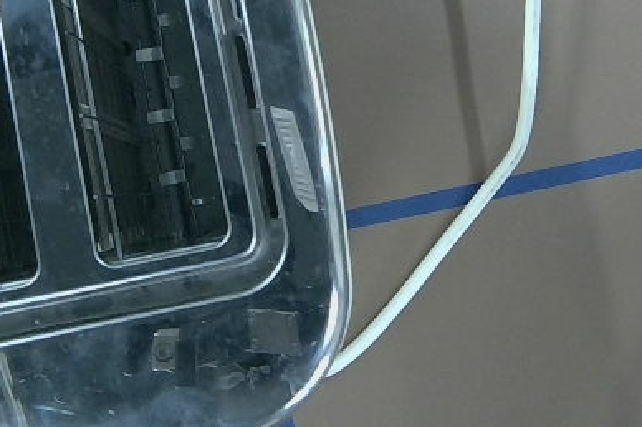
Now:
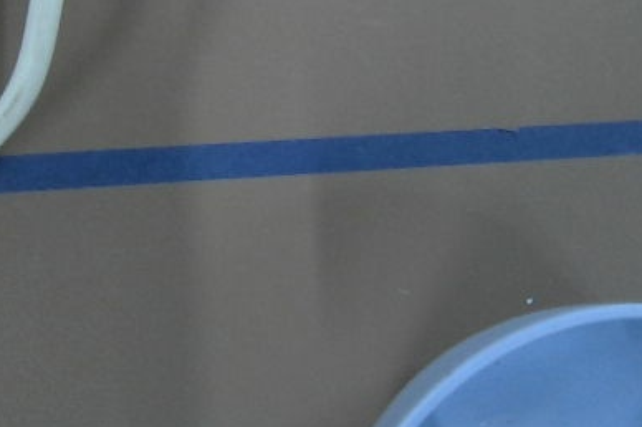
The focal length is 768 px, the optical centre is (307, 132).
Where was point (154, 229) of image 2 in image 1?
[573, 206]
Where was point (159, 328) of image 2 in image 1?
[582, 257]
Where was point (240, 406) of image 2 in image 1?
[629, 294]
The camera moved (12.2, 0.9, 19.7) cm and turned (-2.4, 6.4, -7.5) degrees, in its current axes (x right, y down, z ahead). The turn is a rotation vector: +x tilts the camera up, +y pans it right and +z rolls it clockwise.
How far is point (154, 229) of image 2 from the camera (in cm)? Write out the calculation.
In image 1: (573, 206)
Lens distortion: small
With the camera's turn undone = (573, 206) rotated by (2.4, -6.4, 7.5) degrees = (470, 199)
Parallax in x = 470 - 154 = 316 px
Pixels from centre = 470 - 307 = 163 px
Depth = (focal length * move right - pixels from centre * move ahead) / parallax = (768 * 12.2 - 163 * 19.7) / 316 = (9369.6 - 3211.1) / 316 = 6158.5 / 316 = 19.5 cm
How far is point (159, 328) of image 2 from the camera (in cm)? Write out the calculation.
In image 1: (582, 257)
Lens distortion: small
With the camera's turn undone = (582, 257) rotated by (2.4, -6.4, 7.5) degrees = (472, 249)
Parallax in x = 472 - 159 = 313 px
Pixels from centre = 472 - 307 = 165 px
Depth = (focal length * move right - pixels from centre * move ahead) / parallax = (768 * 12.2 - 165 * 19.7) / 313 = (9369.6 - 3250.5) / 313 = 6119.1 / 313 = 19.5 cm
